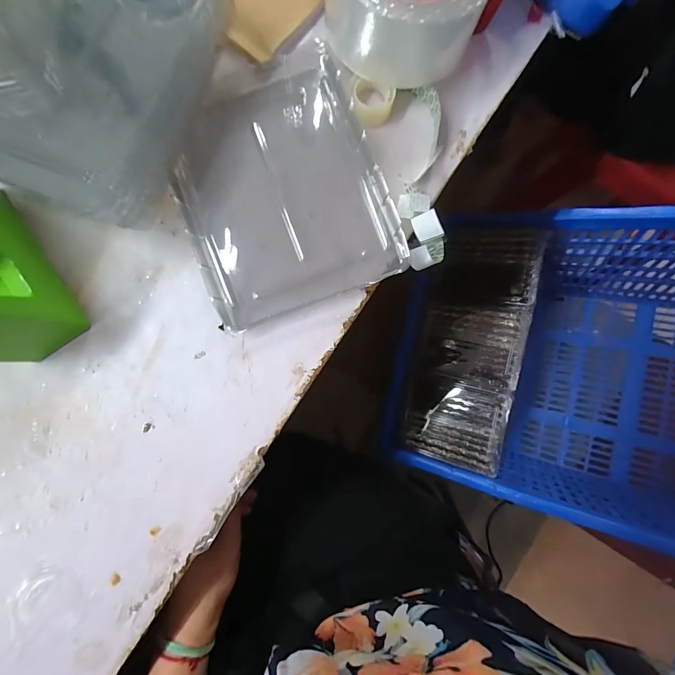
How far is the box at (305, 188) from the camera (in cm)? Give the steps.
Edges: (243, 85), (319, 301)
Real span: about 17.4 cm
Span in the image = sqrt((319 - 243)^2 + (301 - 85)^2) = 229 px
Focal length: about 330 px
Depth = focal length * real span / span in the image = 330 * 17.4 / 229 = 25.1 cm
